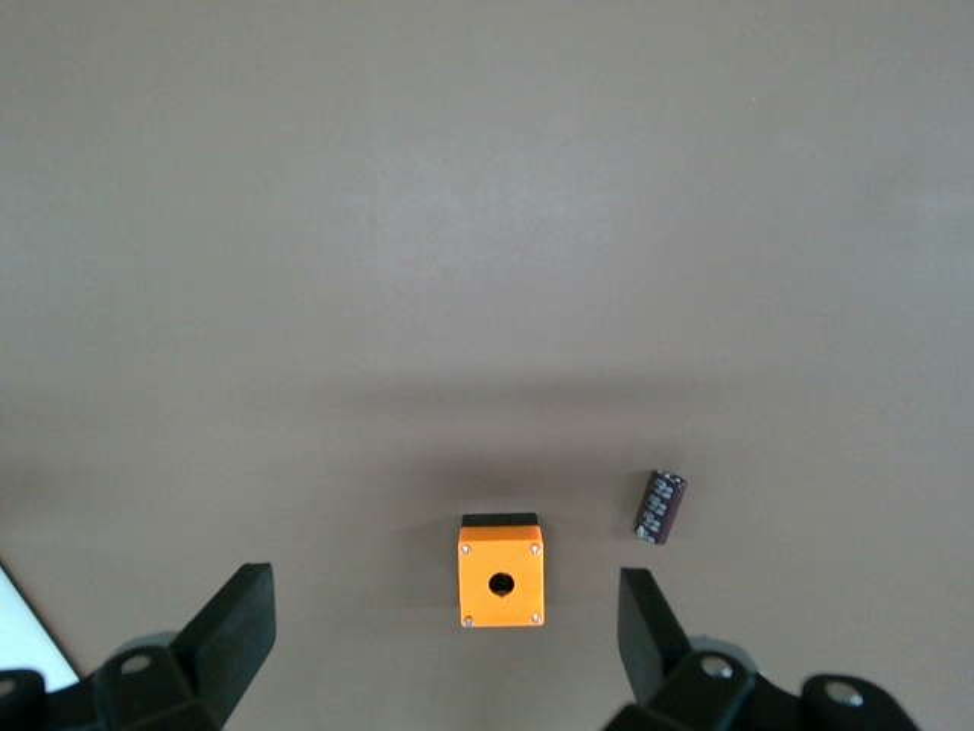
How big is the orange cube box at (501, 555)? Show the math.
True size ≈ 9.6 cm
Opposite edges: (501, 513), (501, 626)
Size in the image = 626 - 513 = 113 px
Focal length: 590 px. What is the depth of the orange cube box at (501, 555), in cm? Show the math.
Distance = focal length × true size / size in the image = 590 × 9.6 / 113 = 50.1 cm
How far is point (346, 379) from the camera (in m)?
0.54
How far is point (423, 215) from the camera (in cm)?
51.6
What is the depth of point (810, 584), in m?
0.56
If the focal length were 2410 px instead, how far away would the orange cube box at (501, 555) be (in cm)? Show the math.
Distance = focal length × true size / size in the image = 2410 × 9.6 / 113 = 204.7 cm
